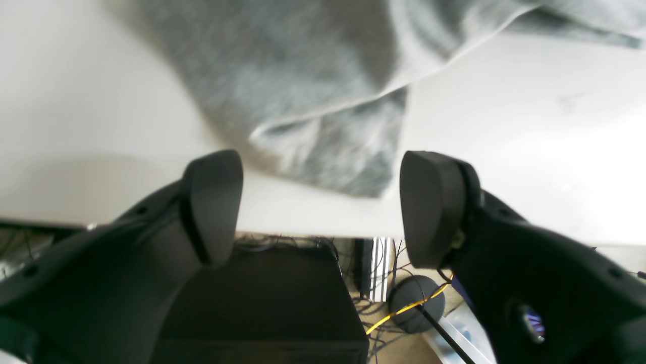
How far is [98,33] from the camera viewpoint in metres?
0.138

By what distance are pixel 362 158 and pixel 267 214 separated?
0.214ft

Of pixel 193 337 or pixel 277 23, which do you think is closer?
pixel 277 23

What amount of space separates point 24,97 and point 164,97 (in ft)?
0.228

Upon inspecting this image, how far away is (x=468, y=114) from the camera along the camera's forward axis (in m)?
0.170

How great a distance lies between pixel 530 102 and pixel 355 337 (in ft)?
1.570

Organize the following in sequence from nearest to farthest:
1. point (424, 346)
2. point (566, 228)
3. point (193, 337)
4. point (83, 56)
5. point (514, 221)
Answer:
point (514, 221)
point (83, 56)
point (566, 228)
point (193, 337)
point (424, 346)

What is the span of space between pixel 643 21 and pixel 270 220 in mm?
278

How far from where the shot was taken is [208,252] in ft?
0.271

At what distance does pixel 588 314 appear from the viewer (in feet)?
0.162

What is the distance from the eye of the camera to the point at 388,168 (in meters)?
0.167

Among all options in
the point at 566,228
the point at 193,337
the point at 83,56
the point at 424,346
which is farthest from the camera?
the point at 424,346

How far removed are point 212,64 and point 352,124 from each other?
82 mm

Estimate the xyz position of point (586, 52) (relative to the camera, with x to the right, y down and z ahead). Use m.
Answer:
(0.168, -0.086, 0.175)

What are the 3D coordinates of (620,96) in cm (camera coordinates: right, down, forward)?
(19.8, -6.0, 18.2)

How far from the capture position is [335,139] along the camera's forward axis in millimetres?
160

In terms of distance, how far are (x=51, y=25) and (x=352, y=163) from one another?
0.560ft

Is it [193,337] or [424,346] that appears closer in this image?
[193,337]

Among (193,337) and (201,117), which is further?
(193,337)

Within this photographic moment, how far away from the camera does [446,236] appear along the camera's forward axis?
7.8cm

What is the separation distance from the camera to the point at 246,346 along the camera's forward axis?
473 mm

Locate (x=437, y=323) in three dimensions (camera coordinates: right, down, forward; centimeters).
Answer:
(40.8, 51.5, 101.8)

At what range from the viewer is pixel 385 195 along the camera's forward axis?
0.557 feet
